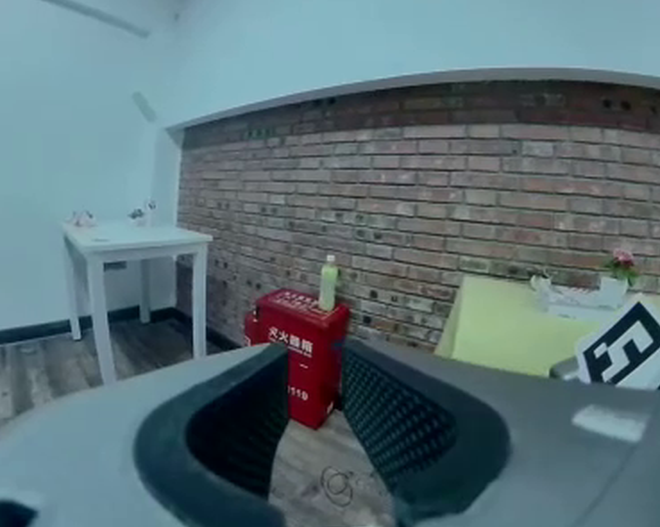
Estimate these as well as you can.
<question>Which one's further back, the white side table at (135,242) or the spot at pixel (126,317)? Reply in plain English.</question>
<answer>Comparing the spot at pixel (126,317) and the white side table at (135,242), the more distant object is the spot at pixel (126,317).</answer>
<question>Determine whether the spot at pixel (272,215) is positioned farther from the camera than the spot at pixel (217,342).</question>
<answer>nope</answer>
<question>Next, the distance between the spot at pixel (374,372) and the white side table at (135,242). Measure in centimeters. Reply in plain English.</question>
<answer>Straight-line distance, the spot at pixel (374,372) to the white side table at (135,242): 113.2 centimeters.</answer>
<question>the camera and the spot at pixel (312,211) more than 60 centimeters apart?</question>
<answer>yep</answer>
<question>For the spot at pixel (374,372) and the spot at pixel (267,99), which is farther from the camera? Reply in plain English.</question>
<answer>Ranking the spot at pixel (374,372) and the spot at pixel (267,99) by depth, the farther comes out as the spot at pixel (267,99).</answer>
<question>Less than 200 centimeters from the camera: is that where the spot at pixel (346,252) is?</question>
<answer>yep</answer>
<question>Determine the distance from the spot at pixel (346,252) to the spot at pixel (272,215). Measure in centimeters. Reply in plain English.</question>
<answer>The vector from the spot at pixel (346,252) to the spot at pixel (272,215) has a length of 42.7 centimeters.</answer>
